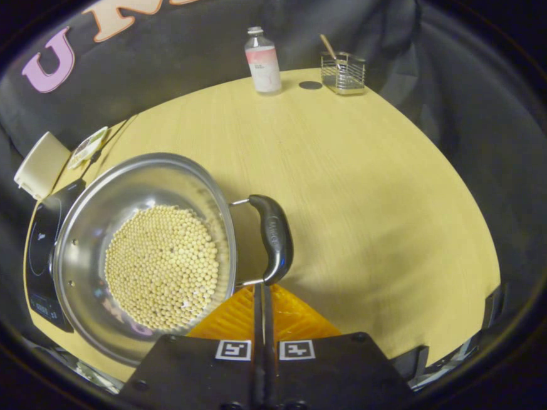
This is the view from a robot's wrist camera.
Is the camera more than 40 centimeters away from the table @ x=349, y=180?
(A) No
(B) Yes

(A)

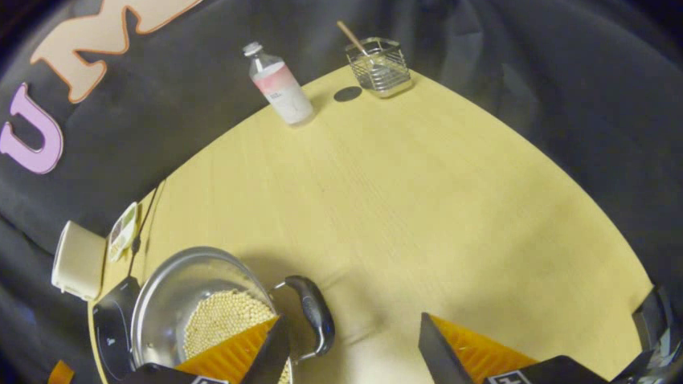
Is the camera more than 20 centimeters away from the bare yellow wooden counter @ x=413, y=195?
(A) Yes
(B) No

(A)

